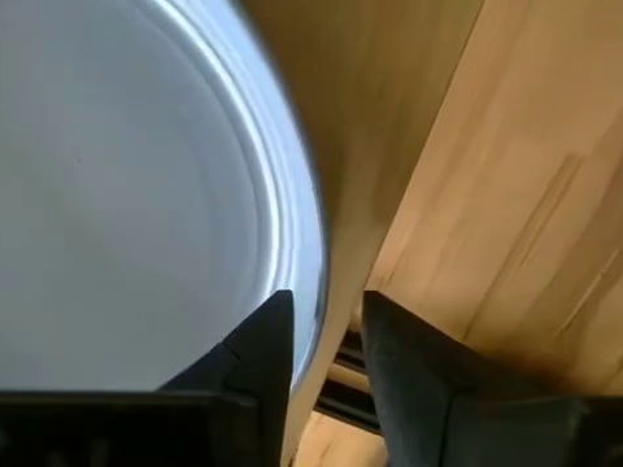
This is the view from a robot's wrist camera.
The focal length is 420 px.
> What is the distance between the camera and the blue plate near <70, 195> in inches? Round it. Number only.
6
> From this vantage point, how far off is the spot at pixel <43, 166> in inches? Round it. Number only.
6
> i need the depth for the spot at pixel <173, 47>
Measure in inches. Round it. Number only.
5
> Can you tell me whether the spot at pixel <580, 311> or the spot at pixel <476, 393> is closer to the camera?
spot at pixel <476, 393>
